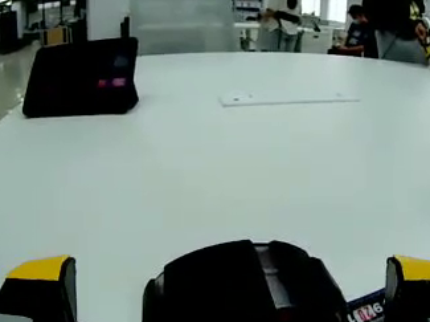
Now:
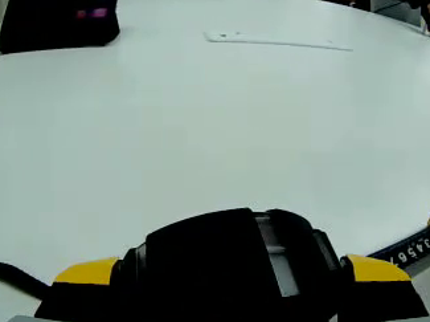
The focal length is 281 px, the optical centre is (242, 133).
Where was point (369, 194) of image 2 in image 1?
[386, 236]
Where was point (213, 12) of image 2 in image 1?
[227, 77]
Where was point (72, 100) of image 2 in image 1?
[96, 164]
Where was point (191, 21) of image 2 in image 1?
[206, 87]
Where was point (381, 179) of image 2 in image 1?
[397, 220]
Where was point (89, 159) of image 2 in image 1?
[114, 219]
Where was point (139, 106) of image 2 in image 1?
[160, 170]
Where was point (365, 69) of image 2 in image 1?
[377, 116]
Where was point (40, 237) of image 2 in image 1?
hidden
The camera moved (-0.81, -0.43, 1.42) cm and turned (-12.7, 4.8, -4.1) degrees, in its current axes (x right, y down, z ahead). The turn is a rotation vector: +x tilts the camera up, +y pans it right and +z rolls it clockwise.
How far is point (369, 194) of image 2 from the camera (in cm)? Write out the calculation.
In image 1: (386, 236)
Lens distortion: too large to triangulate
Estimated depth ≈ 22.3 cm
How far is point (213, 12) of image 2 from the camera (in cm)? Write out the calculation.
In image 1: (227, 77)
Lens distortion: too large to triangulate
Estimated depth ≈ 63.6 cm
